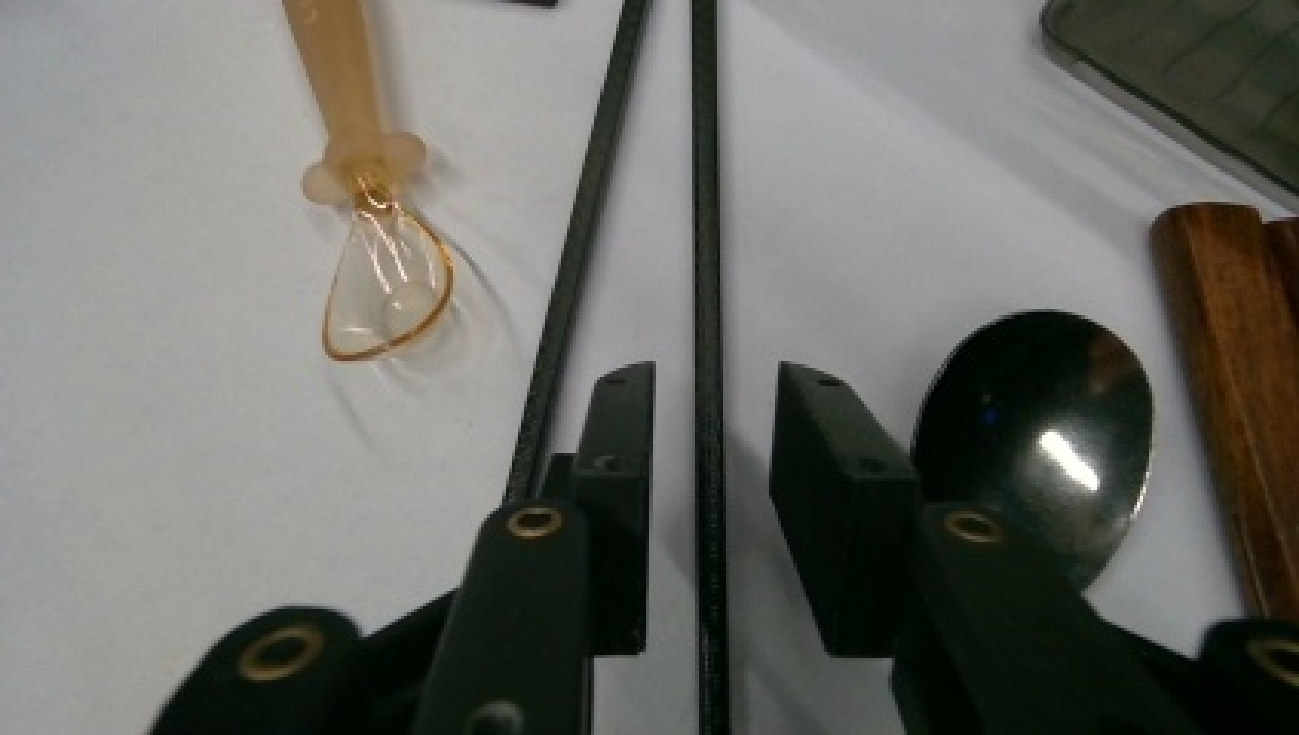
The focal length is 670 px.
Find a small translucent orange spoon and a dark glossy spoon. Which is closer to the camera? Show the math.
Small translucent orange spoon: at (390, 295), depth ≈ 13.5 cm
Dark glossy spoon: at (1030, 445), depth ≈ 10.1 cm
Compare the depths: 10.1 < 13.5
Answer: dark glossy spoon
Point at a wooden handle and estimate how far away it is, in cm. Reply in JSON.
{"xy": [1214, 258], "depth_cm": 11.7}
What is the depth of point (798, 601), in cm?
10.8
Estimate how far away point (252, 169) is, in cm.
15.4
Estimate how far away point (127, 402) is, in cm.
13.2
